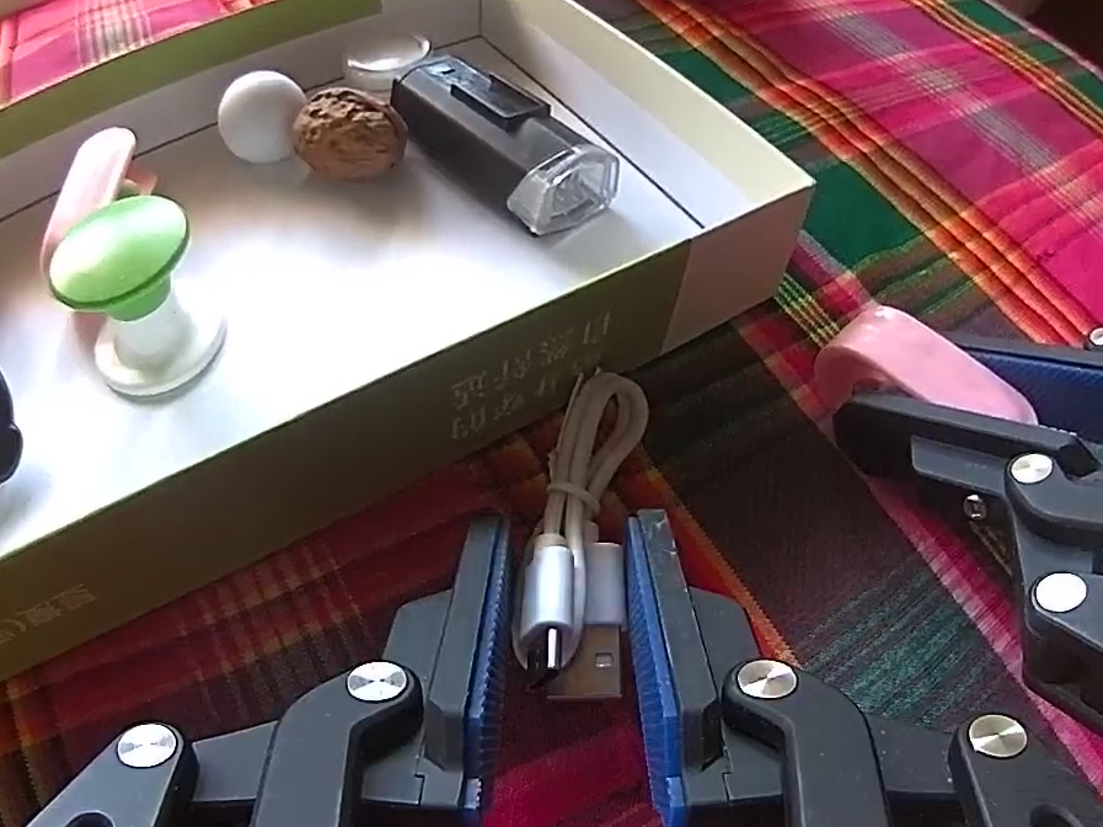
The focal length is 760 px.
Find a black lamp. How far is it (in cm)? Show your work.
Position in the image: (504, 145)
Edges: (471, 184), (537, 99)
Size in pixels = √((537 - 471)² + (184 - 99)²) = 108 px
Physical size ≈ 2.7 cm
Distance from the camera = focal length × physical size / size in pixels = 760 × 2.7 / 108 = 19.0 cm
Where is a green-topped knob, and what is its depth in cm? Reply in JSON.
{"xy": [123, 256], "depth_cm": 13.4}
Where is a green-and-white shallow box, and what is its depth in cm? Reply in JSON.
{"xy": [271, 453], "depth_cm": 11.0}
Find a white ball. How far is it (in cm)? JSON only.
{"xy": [261, 115], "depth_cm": 18.8}
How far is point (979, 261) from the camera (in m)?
0.196
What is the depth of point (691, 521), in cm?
14.3
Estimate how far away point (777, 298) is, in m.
0.181
